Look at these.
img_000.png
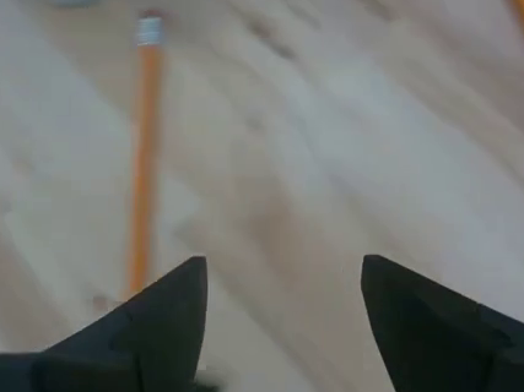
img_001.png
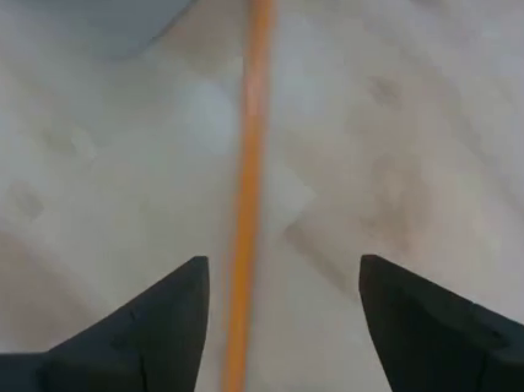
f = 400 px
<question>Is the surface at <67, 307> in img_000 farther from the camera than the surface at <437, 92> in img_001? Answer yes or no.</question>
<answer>Yes</answer>
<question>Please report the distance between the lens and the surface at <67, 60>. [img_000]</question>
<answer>203 millimetres</answer>
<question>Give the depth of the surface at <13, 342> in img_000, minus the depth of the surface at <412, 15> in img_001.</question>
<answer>44 millimetres</answer>
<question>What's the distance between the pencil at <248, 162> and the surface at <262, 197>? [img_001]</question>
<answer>14 millimetres</answer>
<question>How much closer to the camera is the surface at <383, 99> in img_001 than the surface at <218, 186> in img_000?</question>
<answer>40 millimetres</answer>
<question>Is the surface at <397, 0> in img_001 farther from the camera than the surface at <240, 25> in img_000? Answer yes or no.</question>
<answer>No</answer>
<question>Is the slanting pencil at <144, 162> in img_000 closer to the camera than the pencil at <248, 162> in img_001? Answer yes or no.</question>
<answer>No</answer>
